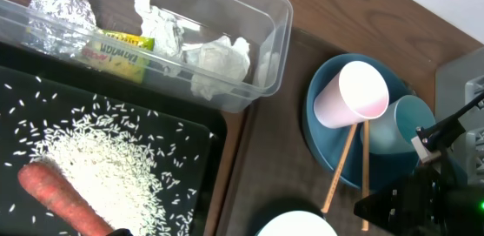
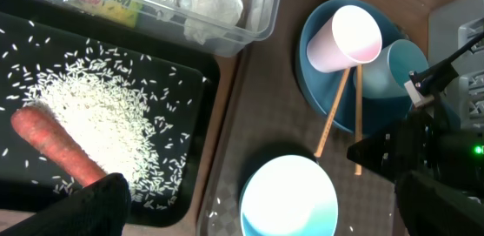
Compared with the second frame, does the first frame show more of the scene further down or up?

Up

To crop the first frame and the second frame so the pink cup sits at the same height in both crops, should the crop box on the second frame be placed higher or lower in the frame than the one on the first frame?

Higher

